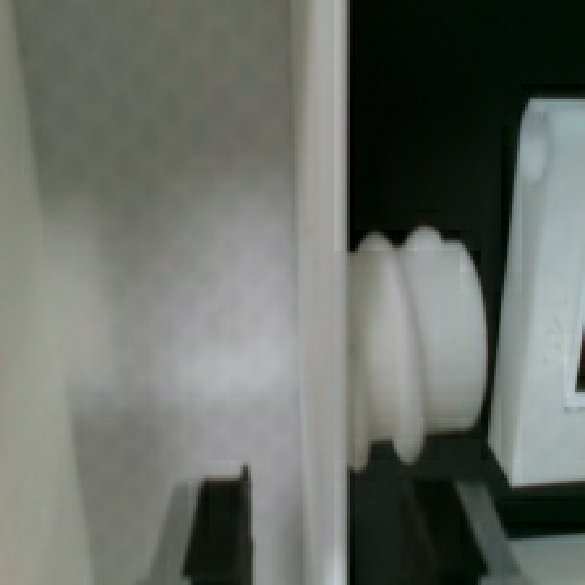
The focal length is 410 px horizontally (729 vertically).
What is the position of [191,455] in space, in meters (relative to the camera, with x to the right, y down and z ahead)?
(-0.028, 0.025, 0.111)

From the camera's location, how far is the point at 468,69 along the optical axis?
0.099 meters

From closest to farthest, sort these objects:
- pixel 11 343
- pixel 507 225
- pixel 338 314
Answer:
pixel 338 314 < pixel 11 343 < pixel 507 225

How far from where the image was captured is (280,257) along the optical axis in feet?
0.339

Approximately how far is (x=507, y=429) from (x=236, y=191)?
0.078m

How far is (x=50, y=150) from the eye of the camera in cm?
9.4

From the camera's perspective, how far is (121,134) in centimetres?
9.4

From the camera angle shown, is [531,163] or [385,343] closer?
[385,343]

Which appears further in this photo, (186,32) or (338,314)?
(186,32)

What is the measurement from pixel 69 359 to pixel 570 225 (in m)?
0.122

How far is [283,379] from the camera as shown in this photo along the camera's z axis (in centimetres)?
11.0

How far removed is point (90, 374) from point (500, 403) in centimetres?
10.7

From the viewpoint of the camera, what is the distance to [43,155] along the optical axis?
94mm

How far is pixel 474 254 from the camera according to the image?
0.356 ft

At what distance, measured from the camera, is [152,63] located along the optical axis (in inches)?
3.63

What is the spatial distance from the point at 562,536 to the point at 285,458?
0.088m

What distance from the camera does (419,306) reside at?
70 mm

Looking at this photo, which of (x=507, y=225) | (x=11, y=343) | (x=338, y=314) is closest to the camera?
(x=338, y=314)

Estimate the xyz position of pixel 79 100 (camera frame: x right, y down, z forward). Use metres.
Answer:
(-0.048, -0.024, 0.093)

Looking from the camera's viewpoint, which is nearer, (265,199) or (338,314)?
(338,314)

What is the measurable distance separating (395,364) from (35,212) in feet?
0.267

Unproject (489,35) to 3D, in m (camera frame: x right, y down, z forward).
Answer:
(0.046, -0.034, 0.098)

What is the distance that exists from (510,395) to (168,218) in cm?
9.0
